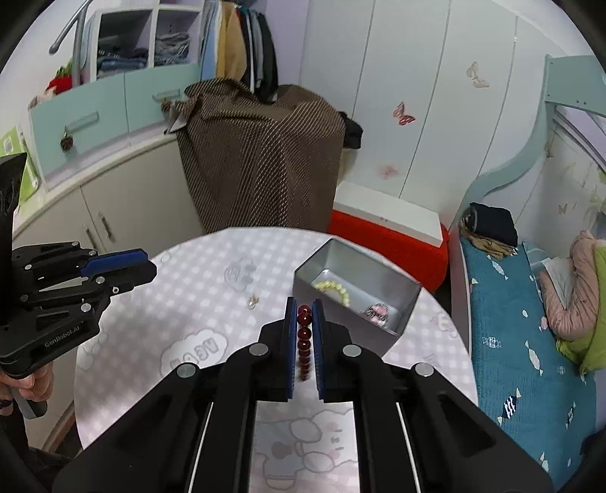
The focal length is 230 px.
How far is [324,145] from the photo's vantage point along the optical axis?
32.48 inches

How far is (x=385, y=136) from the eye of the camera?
1140 millimetres

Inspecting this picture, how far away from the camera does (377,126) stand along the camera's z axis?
1124 mm

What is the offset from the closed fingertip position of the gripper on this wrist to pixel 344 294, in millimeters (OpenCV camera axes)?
(59, 32, 203)

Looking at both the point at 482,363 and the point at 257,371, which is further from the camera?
the point at 482,363

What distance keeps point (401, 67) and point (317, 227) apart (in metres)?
0.970

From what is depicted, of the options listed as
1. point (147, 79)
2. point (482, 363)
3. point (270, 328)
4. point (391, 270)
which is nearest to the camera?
point (270, 328)

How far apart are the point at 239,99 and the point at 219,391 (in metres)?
1.124

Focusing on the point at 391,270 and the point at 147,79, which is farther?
the point at 147,79

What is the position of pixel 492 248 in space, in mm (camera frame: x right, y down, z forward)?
(958, 8, 892)

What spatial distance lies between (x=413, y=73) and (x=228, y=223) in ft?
3.894

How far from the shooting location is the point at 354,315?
0.239 m

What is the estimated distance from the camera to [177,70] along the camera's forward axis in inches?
24.92

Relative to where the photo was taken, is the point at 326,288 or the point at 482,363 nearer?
the point at 326,288

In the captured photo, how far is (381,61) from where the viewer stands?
0.885 m

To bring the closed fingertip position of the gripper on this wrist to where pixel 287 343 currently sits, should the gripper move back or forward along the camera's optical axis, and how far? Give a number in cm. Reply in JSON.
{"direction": "back", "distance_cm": 4.6}

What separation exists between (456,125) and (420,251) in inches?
28.11

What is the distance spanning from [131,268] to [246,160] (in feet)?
2.119

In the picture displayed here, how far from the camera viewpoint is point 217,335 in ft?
0.876

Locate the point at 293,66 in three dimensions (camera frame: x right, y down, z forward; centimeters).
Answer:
(-5.4, -101.7, 103.3)

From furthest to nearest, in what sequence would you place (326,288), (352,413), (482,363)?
(482,363)
(326,288)
(352,413)

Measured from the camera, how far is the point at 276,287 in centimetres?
33.9

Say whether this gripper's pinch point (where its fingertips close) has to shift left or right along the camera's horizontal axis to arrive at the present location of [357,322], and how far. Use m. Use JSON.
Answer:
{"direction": "right", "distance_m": 0.059}

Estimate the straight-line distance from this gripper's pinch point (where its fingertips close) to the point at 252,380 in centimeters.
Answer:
6.6

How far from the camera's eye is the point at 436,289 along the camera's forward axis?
3.779ft

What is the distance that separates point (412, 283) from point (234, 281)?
0.252 m

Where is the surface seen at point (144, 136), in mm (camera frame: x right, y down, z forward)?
(-615, -429, 679)
